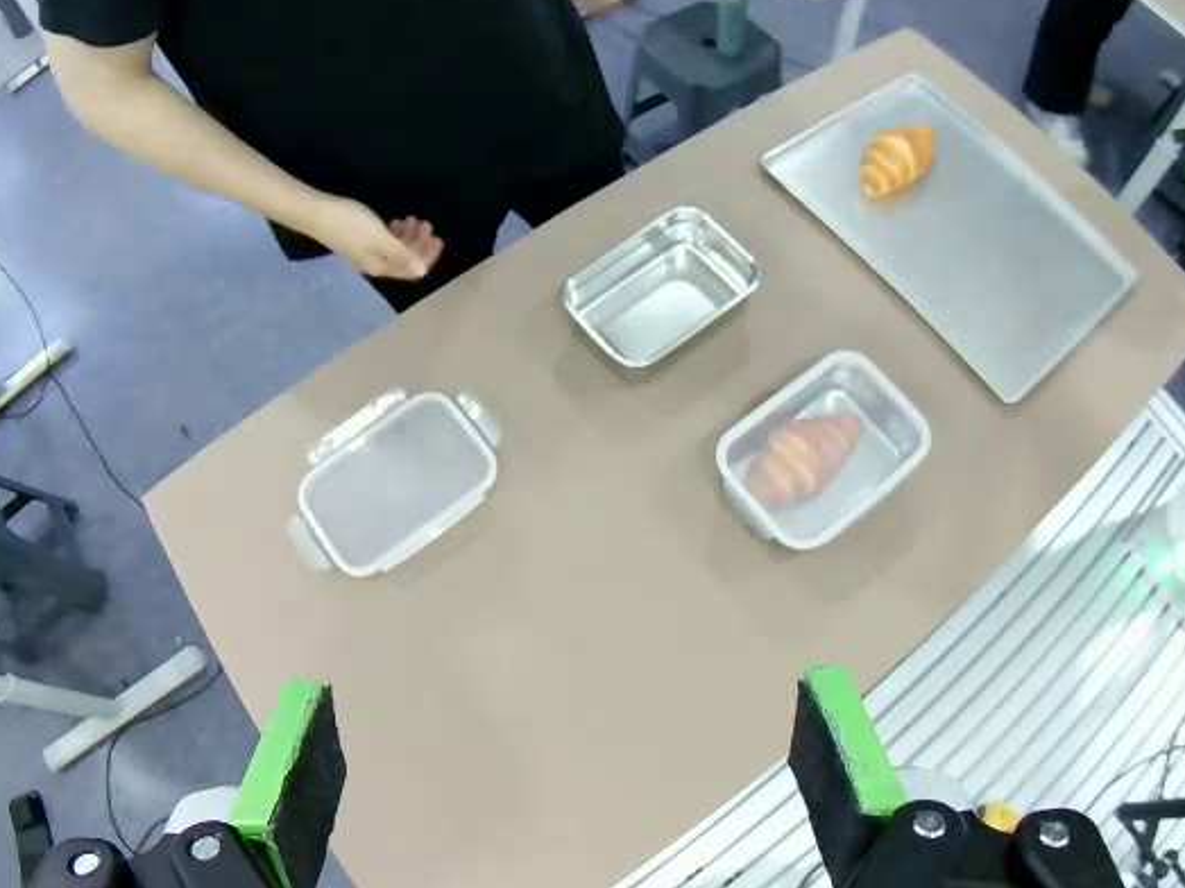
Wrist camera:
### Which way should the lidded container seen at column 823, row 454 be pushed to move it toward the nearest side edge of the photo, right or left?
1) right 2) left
1)

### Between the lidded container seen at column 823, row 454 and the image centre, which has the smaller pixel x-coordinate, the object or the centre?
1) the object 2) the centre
2)

